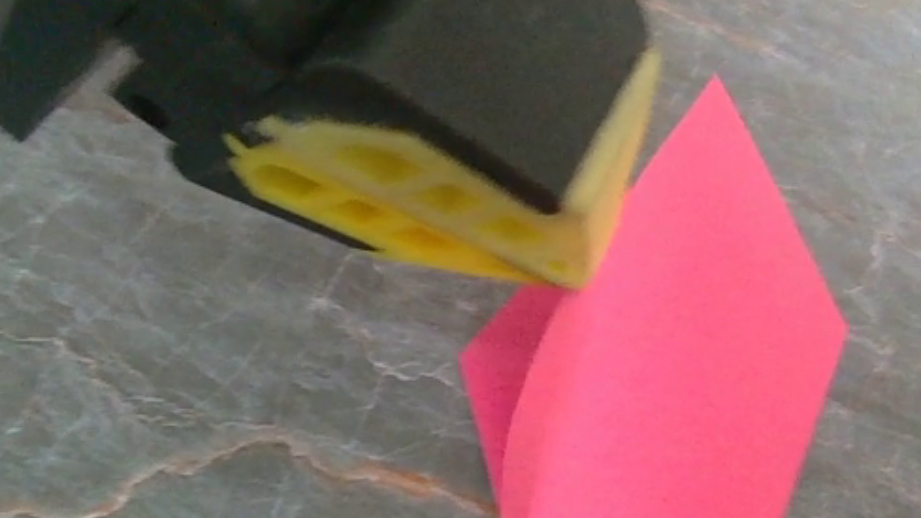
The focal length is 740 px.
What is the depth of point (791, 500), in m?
0.201
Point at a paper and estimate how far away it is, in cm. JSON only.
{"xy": [656, 451], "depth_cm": 17.8}
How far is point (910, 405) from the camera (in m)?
0.233
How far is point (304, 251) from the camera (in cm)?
20.4
